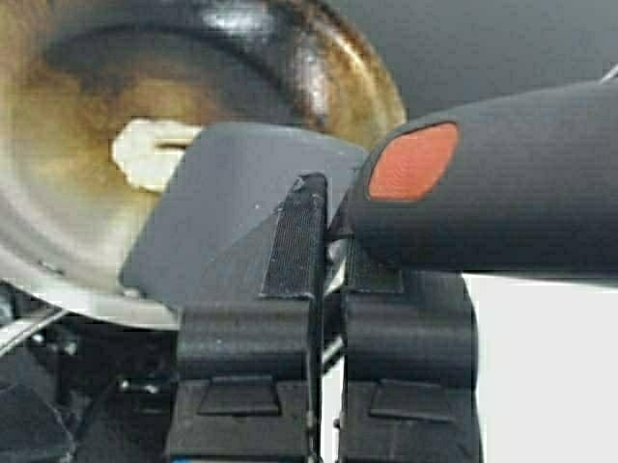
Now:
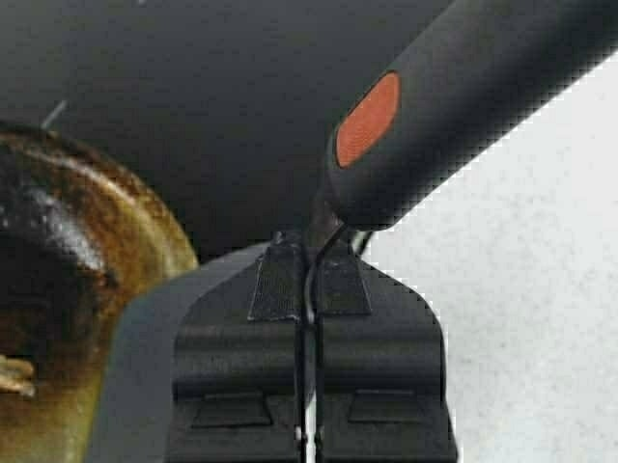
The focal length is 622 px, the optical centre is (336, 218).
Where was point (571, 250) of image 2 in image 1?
out of view
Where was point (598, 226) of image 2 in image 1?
out of view
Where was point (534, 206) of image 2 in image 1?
out of view
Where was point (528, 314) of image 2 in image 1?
out of view
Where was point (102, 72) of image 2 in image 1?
out of view
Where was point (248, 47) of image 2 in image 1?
out of view
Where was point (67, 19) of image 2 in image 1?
out of view
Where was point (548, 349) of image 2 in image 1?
out of view
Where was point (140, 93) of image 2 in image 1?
out of view
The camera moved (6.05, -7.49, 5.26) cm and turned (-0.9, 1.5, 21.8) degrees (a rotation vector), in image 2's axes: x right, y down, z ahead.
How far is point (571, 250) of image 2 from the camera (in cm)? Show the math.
Match in image 1: out of view, so can't triangulate
Depth by eye ≈ 25.1 cm
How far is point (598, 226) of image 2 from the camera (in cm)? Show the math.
Match in image 1: out of view, so can't triangulate
Depth by eye ≈ 25.6 cm
